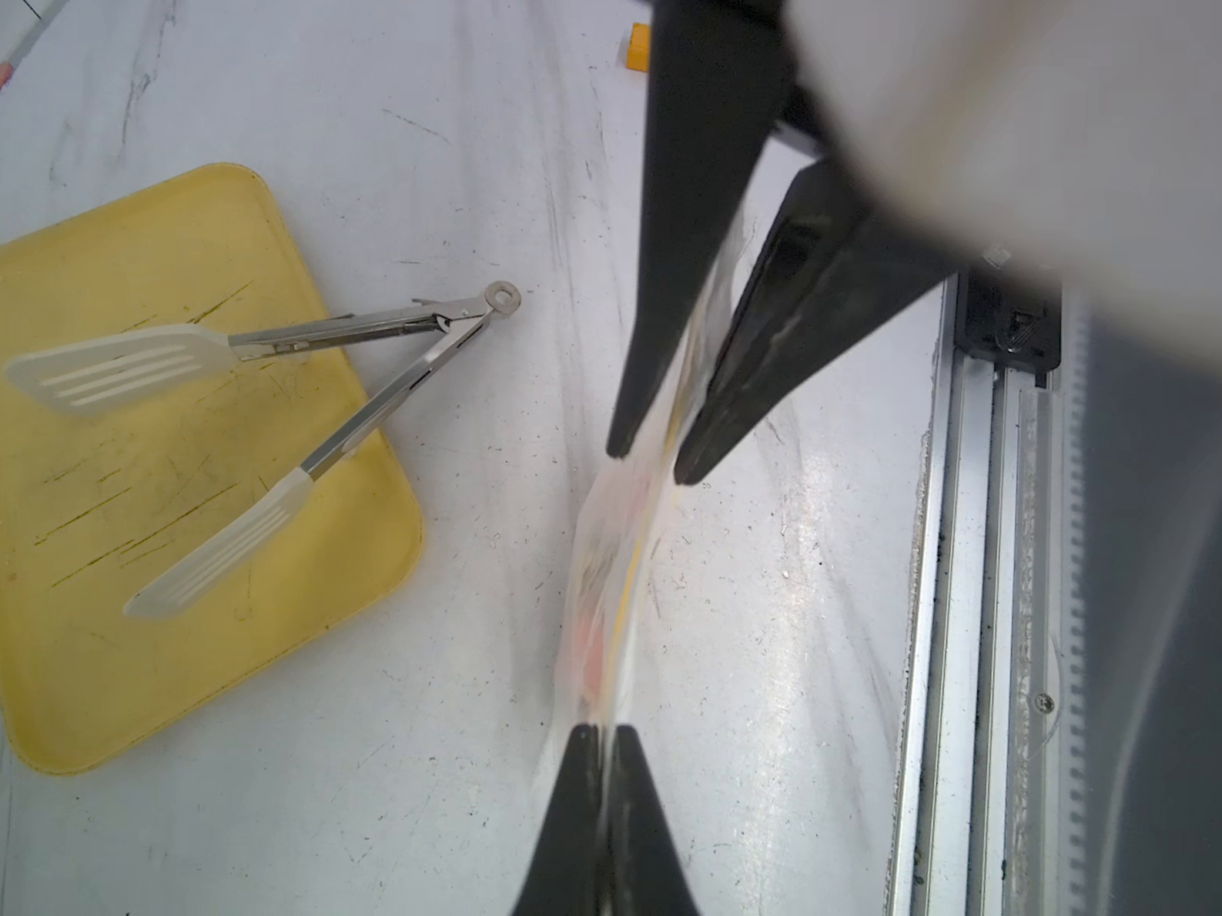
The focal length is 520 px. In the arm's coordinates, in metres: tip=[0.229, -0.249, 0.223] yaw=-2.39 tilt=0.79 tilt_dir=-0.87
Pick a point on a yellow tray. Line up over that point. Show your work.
Yellow tray: at (80, 500)
Spot straight below the gripper: (574, 673)
Offset right in the image ≈ -0.280 m
Offset up in the image ≈ 0.087 m
Image right, in the arm's axes = (cos(yaw), sin(yaw)) = (cos(-2.39), sin(-2.39)) = (-0.731, -0.683)
Image up, in the arm's axes = (-sin(yaw), cos(yaw)) = (0.683, -0.731)
Move = offset right × image right + offset up × image up = -0.280 × (-0.731, -0.683) + 0.087 × (0.683, -0.731) = (0.264, 0.128) m
Target = tip + move = (0.229, -0.249) + (0.264, 0.128) = (0.493, -0.121) m
Length of the move = √(0.264² + 0.128²) = 0.293 m
Lined up already (within 0.02 m)? 0.293 ≥ 0.02, so no
